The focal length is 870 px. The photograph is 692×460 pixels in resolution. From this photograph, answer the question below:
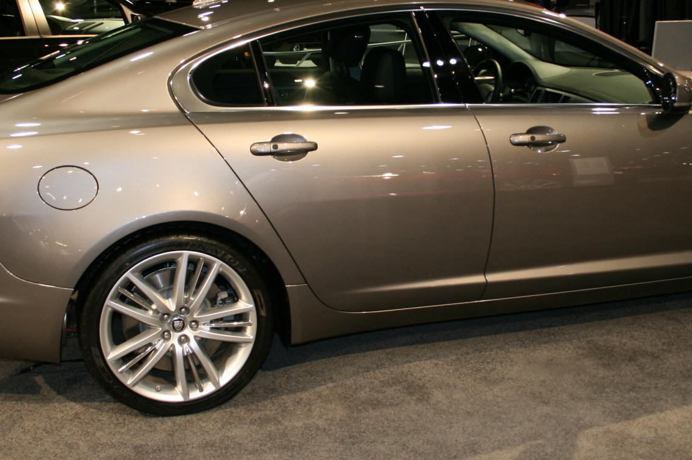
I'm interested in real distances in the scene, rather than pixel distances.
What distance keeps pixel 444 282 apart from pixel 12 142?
167cm

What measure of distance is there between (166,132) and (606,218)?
1.80m

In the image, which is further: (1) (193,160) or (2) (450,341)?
(2) (450,341)

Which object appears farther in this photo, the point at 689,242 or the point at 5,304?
the point at 689,242

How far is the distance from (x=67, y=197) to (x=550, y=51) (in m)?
2.46

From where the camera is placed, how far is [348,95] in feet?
11.0

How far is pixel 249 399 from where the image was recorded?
3432 mm

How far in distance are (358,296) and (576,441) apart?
37.6 inches

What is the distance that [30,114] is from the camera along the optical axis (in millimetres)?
3066

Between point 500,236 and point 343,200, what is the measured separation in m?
0.68

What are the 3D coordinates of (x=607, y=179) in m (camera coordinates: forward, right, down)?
(3.53, 1.07, -0.21)

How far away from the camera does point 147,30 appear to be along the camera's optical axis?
140 inches

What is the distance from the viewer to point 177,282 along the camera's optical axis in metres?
3.15

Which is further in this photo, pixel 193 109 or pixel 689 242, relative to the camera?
pixel 689 242

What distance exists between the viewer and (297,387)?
353 centimetres

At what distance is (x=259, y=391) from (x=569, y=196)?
1.46 m

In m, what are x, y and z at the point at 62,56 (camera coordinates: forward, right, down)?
(3.73, -1.20, -0.74)

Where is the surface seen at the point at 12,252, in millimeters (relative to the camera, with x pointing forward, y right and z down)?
(2968, -1118, 72)

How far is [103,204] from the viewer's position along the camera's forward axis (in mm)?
2983

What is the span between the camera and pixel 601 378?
11.5 feet

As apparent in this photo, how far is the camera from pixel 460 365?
12.0ft
